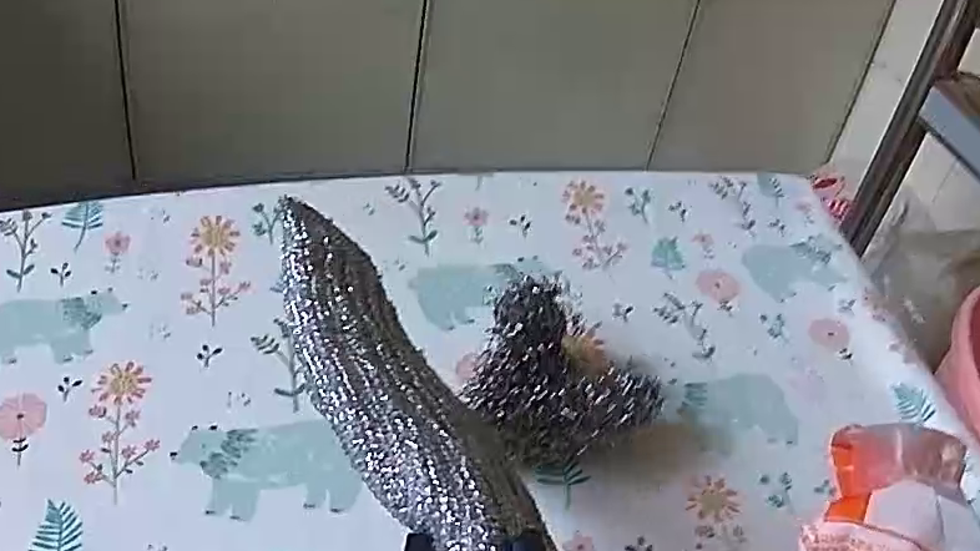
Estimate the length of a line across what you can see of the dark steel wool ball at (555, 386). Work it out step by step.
Real span ≈ 5.5 cm
Opposite edges: (493, 325), (610, 441)
Span in pixels = √((610 − 493)² + (441 − 325)²) = 165 px
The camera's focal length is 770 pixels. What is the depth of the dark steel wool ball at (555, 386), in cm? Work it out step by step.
Distance from the camera = focal length × real span ÷ span in pixels = 770 × 5.5 ÷ 165 = 25.7 cm
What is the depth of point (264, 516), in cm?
23.7
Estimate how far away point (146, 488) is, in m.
0.235
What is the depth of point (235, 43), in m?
0.885
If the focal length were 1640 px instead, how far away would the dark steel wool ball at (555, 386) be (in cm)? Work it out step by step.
Distance from the camera = focal length × real span ÷ span in pixels = 1640 × 5.5 ÷ 165 = 54.7 cm
